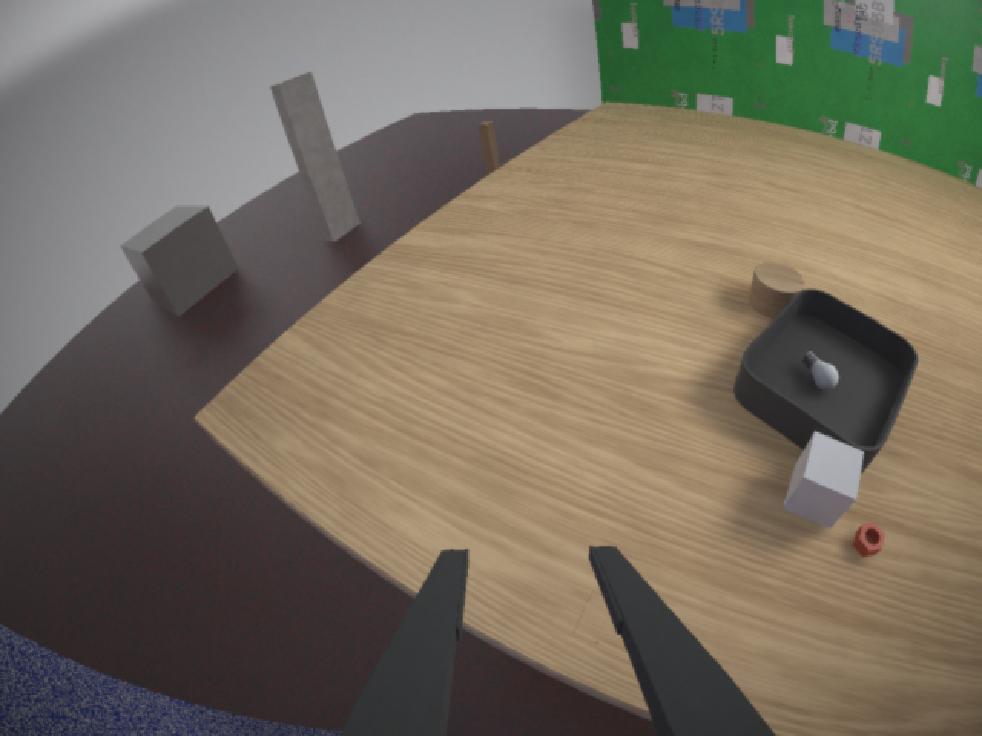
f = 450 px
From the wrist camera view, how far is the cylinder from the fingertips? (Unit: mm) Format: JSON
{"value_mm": 354}

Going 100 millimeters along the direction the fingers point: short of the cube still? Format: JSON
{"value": false}

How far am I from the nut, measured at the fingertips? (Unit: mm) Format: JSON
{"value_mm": 240}

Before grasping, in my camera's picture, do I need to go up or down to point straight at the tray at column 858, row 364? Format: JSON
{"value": "up"}

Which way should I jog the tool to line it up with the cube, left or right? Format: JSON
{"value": "right"}

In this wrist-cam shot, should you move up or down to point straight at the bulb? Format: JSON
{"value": "up"}

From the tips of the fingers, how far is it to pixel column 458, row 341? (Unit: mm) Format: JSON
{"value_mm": 302}

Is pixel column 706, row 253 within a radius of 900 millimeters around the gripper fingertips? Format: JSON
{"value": true}

